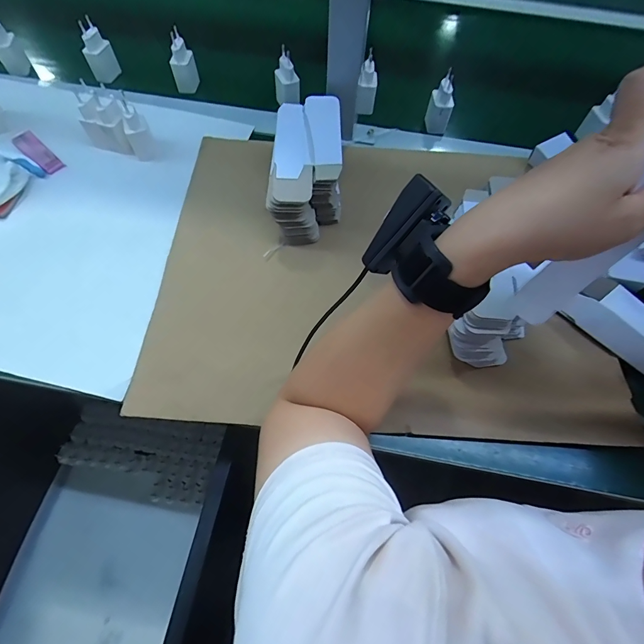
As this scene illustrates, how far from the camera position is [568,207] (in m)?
0.200

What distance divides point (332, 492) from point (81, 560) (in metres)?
0.742

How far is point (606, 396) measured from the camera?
1.252ft

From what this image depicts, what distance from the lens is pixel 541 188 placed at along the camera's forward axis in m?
0.206

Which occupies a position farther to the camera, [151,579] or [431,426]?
[151,579]

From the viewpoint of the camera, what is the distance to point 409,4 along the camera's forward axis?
0.804 meters

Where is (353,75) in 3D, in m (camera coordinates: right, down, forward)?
(0.039, -0.310, 0.481)

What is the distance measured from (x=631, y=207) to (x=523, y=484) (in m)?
0.258

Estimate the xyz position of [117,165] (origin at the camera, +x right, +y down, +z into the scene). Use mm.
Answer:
(-273, -209, 511)

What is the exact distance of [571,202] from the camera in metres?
0.198

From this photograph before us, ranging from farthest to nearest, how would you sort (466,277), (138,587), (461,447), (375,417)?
(138,587)
(461,447)
(375,417)
(466,277)

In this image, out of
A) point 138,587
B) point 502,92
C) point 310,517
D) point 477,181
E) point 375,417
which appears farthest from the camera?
point 502,92

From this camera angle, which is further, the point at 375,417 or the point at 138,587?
the point at 138,587

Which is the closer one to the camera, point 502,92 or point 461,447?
point 461,447

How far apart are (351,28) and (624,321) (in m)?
0.430

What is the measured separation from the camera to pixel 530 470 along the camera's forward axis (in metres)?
0.352

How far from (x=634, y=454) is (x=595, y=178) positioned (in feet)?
0.935

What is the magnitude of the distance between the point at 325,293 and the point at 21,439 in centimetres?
63.5

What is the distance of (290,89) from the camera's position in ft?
1.843

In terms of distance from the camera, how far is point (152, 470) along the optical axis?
0.701 metres

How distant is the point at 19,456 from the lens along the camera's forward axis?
67.3cm

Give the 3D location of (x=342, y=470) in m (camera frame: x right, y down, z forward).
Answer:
(0.011, 0.081, 0.207)

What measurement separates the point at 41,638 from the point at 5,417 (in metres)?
0.365
